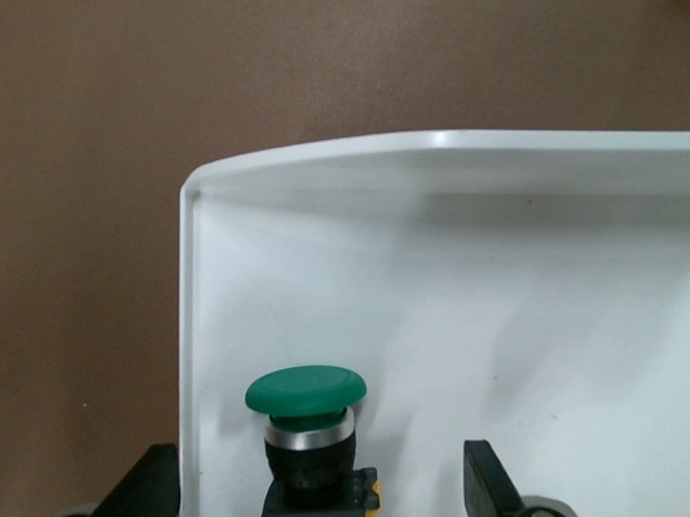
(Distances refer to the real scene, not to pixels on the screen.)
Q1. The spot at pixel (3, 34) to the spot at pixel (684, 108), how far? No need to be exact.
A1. That's roughly 357 millimetres.

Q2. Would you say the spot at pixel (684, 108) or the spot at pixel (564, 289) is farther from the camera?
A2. The spot at pixel (684, 108), by depth.

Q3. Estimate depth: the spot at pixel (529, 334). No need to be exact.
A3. It's 172 millimetres away.

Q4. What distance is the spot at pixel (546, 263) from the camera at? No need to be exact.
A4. Its depth is about 172 millimetres.

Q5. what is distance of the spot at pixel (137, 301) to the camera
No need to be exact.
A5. About 252 millimetres.

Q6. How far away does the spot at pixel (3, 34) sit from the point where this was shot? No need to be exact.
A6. That's 255 millimetres.

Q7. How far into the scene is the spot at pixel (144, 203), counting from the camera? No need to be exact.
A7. The spot at pixel (144, 203) sits about 253 millimetres away.

